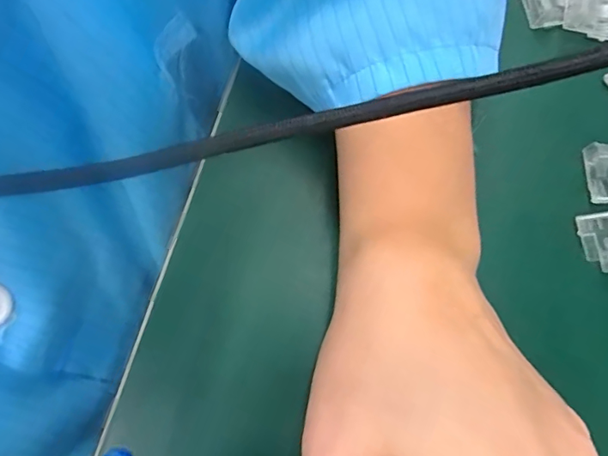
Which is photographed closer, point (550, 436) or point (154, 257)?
point (550, 436)

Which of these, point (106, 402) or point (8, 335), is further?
point (106, 402)

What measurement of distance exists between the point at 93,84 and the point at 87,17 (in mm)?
21

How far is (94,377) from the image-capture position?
221 mm

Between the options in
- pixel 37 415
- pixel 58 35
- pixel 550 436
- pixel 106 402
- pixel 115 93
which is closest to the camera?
pixel 550 436

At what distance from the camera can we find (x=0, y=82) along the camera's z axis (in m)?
0.145

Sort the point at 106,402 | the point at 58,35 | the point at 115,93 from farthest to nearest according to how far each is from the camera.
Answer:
1. the point at 106,402
2. the point at 115,93
3. the point at 58,35

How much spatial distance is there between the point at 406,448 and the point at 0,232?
0.446ft

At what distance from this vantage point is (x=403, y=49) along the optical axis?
163 mm

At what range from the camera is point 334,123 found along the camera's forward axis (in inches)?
5.28

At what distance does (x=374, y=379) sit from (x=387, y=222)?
5.1 cm

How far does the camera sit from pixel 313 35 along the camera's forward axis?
17.7 cm

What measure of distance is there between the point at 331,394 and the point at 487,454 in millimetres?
43

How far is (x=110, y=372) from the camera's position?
23.0 cm

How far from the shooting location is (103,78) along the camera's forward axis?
0.554 ft

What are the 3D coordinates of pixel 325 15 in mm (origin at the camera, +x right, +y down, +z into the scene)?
(8, -76, 176)

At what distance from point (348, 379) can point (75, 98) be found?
12.6cm

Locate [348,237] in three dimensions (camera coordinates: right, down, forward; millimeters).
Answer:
(15, 3, 168)

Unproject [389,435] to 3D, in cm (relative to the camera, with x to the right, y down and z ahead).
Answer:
(2.2, 5.5, 12.8)

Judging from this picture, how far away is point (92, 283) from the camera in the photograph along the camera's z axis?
0.208m

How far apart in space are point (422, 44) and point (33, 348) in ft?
0.568

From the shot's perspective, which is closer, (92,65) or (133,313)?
(92,65)

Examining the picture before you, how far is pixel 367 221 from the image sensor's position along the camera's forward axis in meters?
0.163
